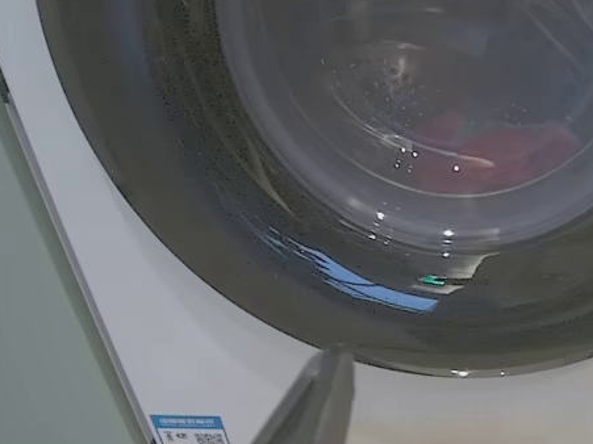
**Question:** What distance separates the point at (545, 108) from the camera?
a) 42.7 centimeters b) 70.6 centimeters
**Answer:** a) 42.7 centimeters

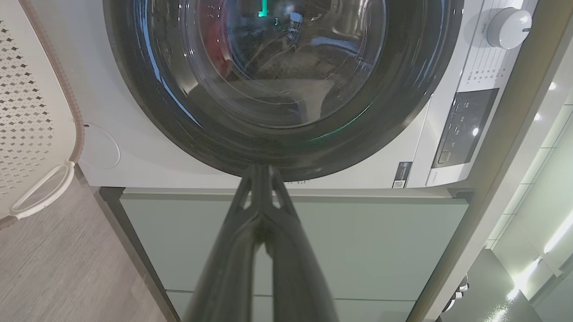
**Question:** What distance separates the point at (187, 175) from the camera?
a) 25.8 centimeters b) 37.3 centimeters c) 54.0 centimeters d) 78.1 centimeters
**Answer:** c) 54.0 centimeters

